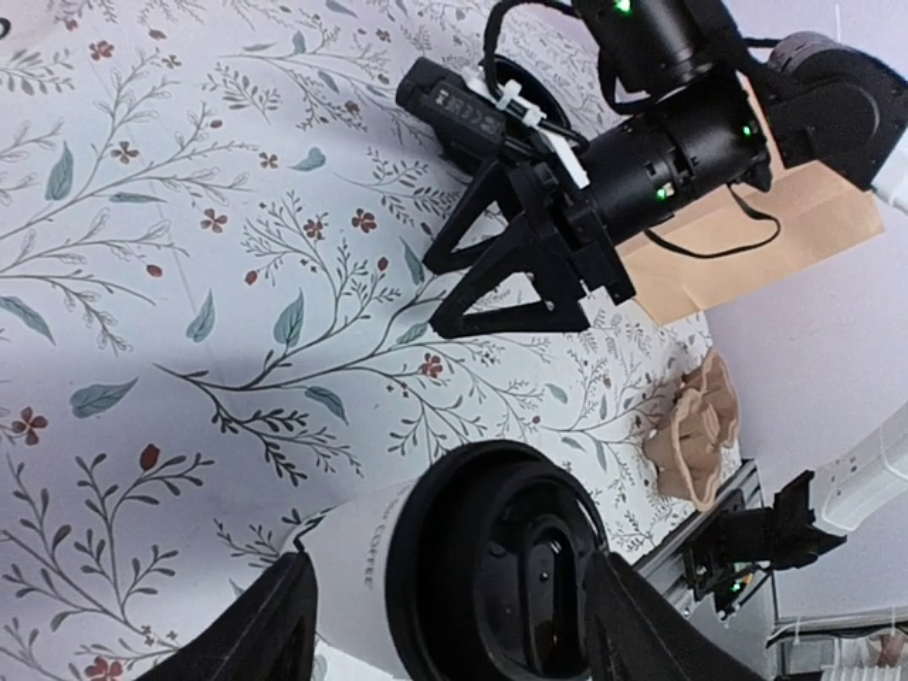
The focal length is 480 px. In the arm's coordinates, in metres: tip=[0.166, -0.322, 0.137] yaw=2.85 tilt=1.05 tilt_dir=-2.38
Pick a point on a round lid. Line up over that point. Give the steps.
Round lid: pixel (518, 539)
Spot straight below the gripper: (394, 571)
Error right in the picture ≈ 0.031 m
Error up in the picture ≈ 0.007 m
Picture right, in the arm's axes = (cos(yaw), sin(yaw)) = (cos(2.85), sin(2.85)) = (-0.958, 0.287)
Picture up, in the arm's axes = (-sin(yaw), cos(yaw)) = (-0.287, -0.958)
Move = error right × picture right + error up × picture up = 0.031 × (-0.958, 0.287) + 0.007 × (-0.287, -0.958) = (-0.032, 0.002) m
Target = tip + move = (0.166, -0.322) + (-0.032, 0.002) = (0.134, -0.320) m
Length of the move = √((-0.032)² + 0.002²) = 0.032 m
Lined up already (within 0.02 m)? 0.032 ≥ 0.02, so no
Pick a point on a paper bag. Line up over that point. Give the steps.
Paper bag: pixel (827, 216)
Spot straight below the gripper: (394, 571)
Error right in the picture ≈ 0.354 m
Error up in the picture ≈ 0.235 m
Picture right, in the arm's axes = (cos(yaw), sin(yaw)) = (cos(2.85), sin(2.85)) = (-0.958, 0.287)
Picture up, in the arm's axes = (-sin(yaw), cos(yaw)) = (-0.287, -0.958)
Move = error right × picture right + error up × picture up = 0.354 × (-0.958, 0.287) + 0.235 × (-0.287, -0.958) = (-0.407, -0.124) m
Target = tip + move = (0.166, -0.322) + (-0.407, -0.124) = (-0.241, -0.446) m
Length of the move = √((-0.407)² + (-0.124)²) = 0.425 m
Lined up already (within 0.02 m)? 0.425 ≥ 0.02, so no
